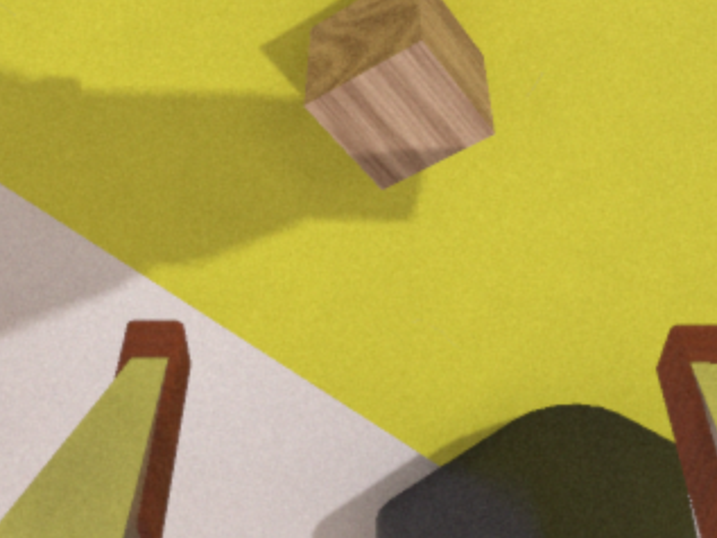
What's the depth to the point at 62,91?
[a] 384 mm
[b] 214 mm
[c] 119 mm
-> [b]
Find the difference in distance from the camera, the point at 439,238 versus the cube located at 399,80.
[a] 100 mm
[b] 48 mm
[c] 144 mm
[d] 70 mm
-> [d]
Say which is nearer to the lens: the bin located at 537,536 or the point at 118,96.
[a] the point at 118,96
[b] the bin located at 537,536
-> [a]
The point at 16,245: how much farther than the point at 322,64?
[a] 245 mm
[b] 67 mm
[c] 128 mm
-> [b]
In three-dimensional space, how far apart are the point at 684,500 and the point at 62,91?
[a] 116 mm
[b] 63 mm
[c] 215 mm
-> [c]
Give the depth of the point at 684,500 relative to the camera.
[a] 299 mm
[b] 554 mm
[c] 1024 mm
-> [a]
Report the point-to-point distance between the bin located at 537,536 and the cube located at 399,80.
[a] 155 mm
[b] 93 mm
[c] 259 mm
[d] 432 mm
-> [a]
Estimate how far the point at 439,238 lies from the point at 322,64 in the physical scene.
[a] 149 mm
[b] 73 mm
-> [b]
